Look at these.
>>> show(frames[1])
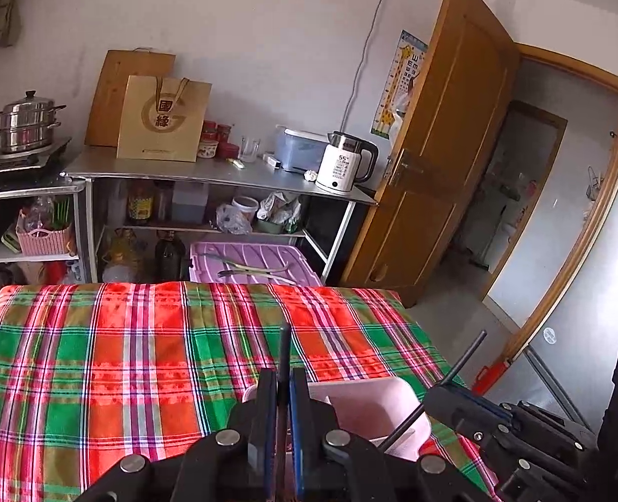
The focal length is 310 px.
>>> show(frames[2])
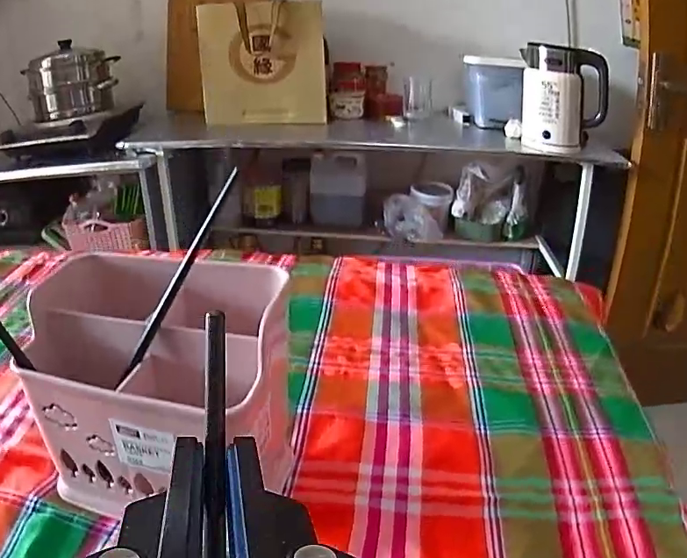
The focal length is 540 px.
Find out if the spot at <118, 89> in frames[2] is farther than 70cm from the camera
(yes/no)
yes
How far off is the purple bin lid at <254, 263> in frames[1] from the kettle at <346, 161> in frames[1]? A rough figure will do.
58cm
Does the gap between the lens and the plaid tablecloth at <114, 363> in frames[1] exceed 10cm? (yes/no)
yes
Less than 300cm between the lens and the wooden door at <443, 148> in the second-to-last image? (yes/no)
yes
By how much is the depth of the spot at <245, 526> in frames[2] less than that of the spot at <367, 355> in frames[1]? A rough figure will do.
38cm
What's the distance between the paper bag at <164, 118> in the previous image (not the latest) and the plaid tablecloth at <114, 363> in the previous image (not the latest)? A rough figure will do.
94cm
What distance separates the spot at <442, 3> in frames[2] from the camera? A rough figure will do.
140cm
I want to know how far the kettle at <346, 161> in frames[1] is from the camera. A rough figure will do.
114cm
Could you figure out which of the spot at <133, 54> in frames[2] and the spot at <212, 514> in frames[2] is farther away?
the spot at <133, 54> in frames[2]
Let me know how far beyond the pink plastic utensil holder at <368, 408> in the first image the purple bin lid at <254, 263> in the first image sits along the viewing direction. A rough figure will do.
107cm
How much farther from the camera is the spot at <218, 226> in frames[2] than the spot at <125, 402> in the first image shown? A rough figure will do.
130cm
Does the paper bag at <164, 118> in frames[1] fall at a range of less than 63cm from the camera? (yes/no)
no
